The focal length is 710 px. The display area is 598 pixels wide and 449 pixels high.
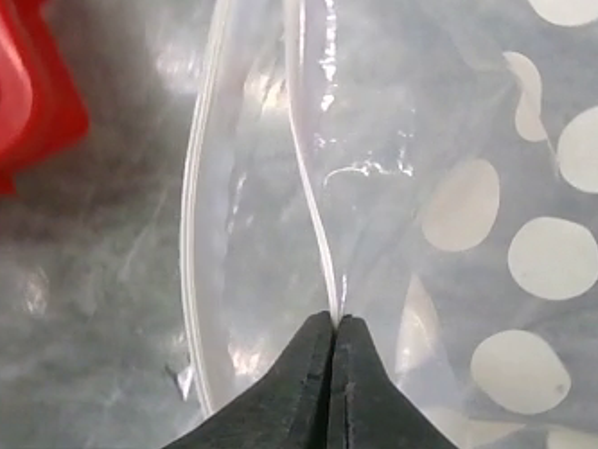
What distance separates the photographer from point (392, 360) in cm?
30.1

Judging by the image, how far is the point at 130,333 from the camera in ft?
1.064

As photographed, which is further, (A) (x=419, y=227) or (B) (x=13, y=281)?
(B) (x=13, y=281)

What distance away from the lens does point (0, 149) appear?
0.817 feet

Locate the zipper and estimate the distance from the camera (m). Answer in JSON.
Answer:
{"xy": [311, 90], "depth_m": 0.309}

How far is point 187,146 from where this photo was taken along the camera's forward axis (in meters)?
0.319

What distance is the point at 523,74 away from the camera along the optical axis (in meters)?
0.293

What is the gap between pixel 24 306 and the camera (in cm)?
33.4

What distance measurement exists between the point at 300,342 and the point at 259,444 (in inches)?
1.76

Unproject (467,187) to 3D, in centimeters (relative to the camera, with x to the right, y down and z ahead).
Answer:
(7.2, -1.6, 29.6)

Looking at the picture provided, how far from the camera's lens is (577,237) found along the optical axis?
288 mm

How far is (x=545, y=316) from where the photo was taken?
0.951 feet

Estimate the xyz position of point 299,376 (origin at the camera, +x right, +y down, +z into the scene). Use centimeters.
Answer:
(0.0, 2.3, 10.7)

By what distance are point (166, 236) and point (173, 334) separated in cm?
4.4

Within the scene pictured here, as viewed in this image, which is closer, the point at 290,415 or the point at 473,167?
the point at 290,415

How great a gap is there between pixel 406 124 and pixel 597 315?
114mm

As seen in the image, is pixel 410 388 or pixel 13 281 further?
pixel 13 281

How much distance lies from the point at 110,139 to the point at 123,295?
0.070 meters
